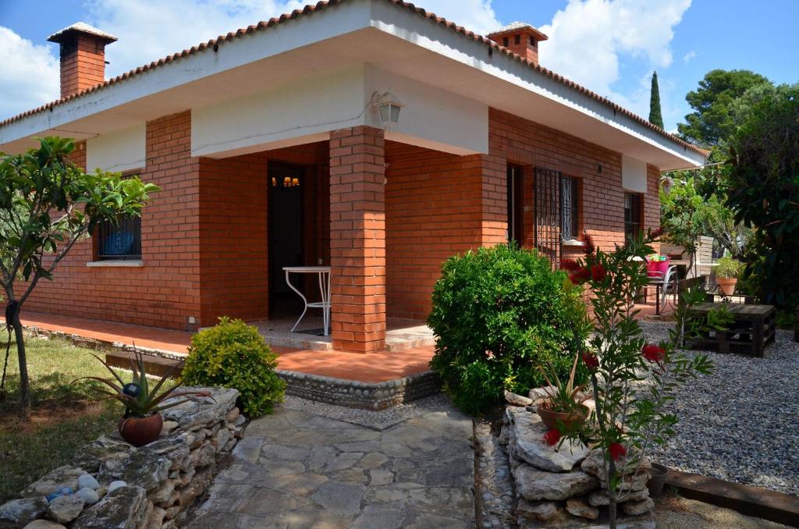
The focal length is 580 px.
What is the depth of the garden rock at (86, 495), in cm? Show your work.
Endpoints: (79, 489), (96, 502)
Actual span ≈ 9.3 cm
Apparent span = √((96 - 79)² + (502 - 489)²) = 21 px
Depth = focal length · actual span / apparent span = 580 · 9.3 / 21 = 256.9 cm
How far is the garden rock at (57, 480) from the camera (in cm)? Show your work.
Endpoints: (20, 494), (86, 472)
Actual span ≈ 32.3 cm
Apparent span = √((86 - 20)² + (494 - 472)²) = 70 px
Depth = focal length · actual span / apparent span = 580 · 32.3 / 70 = 267.6 cm
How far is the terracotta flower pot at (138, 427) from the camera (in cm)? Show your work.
Endpoints: (118, 428), (162, 428)
Actual span ≈ 24.9 cm
Apparent span = 162 - 118 = 44 px
Depth = focal length · actual span / apparent span = 580 · 24.9 / 44 = 328.2 cm
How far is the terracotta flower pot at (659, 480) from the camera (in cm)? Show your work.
Endpoints: (660, 464), (653, 497)
Actual span ≈ 18.5 cm
Apparent span = √((660 - 653)² + (497 - 464)²) = 34 px
Depth = focal length · actual span / apparent span = 580 · 18.5 / 34 = 315.6 cm
